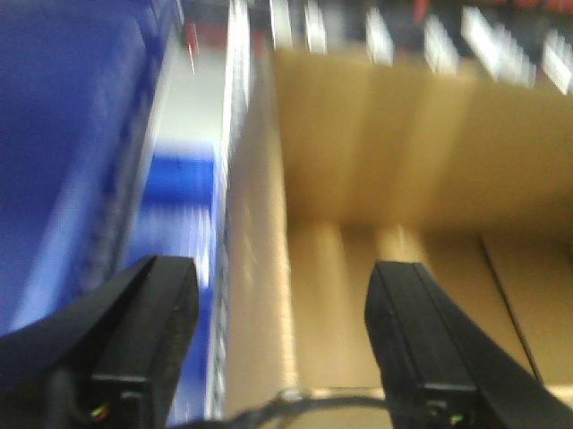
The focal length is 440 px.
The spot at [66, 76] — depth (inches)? 22
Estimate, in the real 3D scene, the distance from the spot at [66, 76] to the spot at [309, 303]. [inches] 16
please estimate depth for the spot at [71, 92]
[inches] 22
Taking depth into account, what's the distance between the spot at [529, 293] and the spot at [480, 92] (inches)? 10
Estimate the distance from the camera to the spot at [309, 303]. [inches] 19
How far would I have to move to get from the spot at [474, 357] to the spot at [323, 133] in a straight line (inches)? 15
